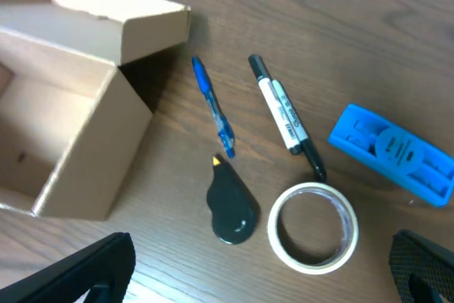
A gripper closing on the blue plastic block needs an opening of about 0.055 meters.
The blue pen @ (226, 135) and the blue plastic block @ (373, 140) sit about 0.166 meters from each other.
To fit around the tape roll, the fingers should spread 0.089 meters.
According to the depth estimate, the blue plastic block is 0.307 meters from the camera.
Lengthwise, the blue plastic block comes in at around 0.143 meters.
